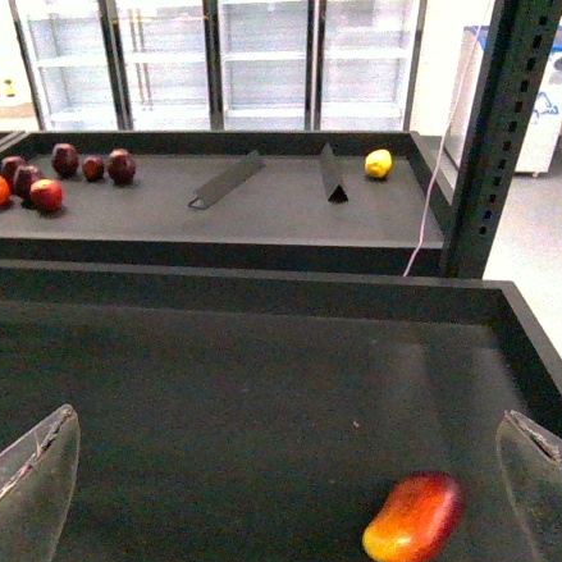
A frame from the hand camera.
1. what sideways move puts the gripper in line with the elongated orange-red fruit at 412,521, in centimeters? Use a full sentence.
Centering the tool tip on the elongated orange-red fruit at 412,521 calls for a sideways translation of 14.2 cm to the right.
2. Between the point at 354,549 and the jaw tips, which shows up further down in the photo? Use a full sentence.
In the photo, the point at 354,549 appears further down.
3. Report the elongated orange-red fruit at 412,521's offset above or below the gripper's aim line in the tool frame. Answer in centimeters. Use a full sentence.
The up/down move of the end effector in its own frame that lines it up with the elongated orange-red fruit at 412,521 is 32.4 cm down.
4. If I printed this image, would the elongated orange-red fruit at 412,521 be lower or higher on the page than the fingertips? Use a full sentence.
In the image, the elongated orange-red fruit at 412,521 appears lower than the fingertips.
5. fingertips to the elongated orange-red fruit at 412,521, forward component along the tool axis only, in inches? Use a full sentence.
Measured along the approach axis, the fingertips are short of the elongated orange-red fruit at 412,521 by 9.0 in.
